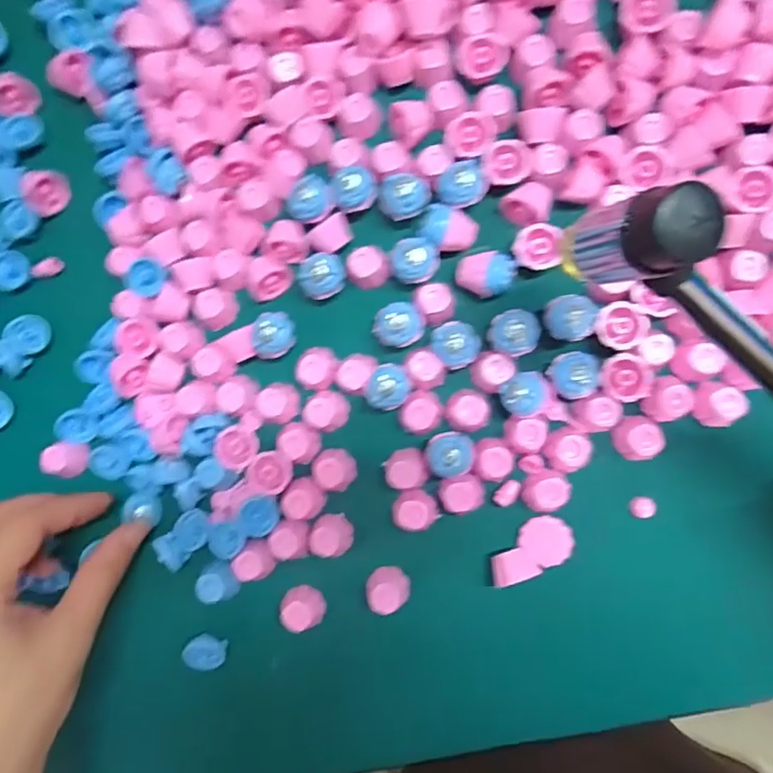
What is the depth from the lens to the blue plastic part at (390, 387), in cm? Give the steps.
Edge pixels: (387, 363), (387, 411)
Actual size across the view ~ 2.2 cm
Size in the image = 411 - 363 = 48 px
Focal length ~ 570 px
Distance from the camera = focal length * actual size / size in the image = 570 * 2.2 / 48 = 26.1 cm
